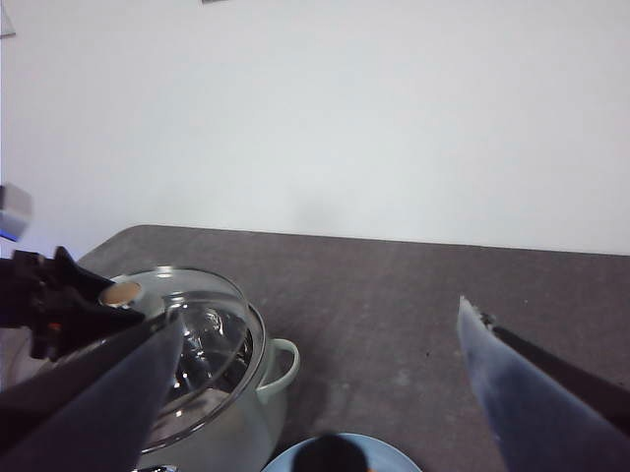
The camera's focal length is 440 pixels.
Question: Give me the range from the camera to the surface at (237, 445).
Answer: 16.6 in

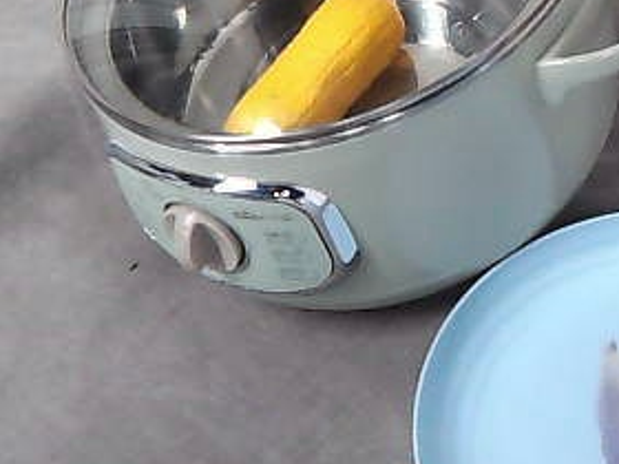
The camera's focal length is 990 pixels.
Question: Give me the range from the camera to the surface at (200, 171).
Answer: 15.5 in

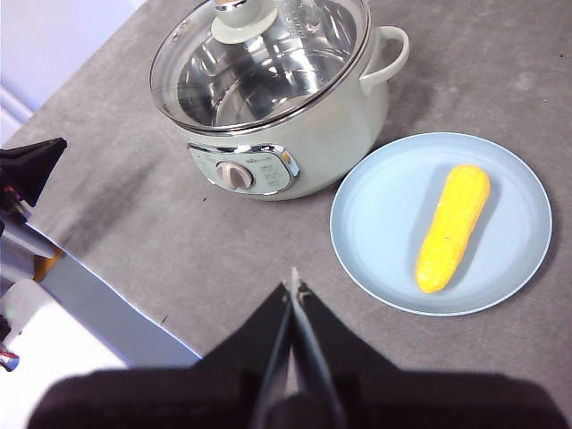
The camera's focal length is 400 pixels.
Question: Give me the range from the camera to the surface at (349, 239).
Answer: 16.5 in

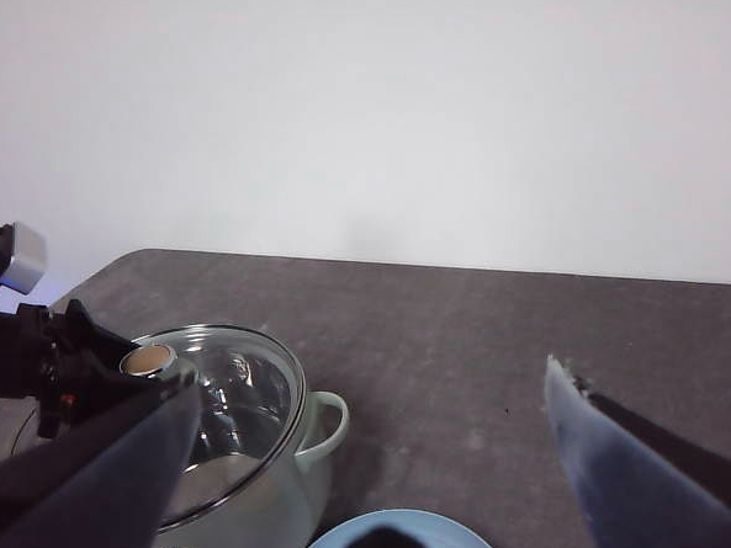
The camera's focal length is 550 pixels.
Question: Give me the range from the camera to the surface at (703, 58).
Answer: 23.3 in

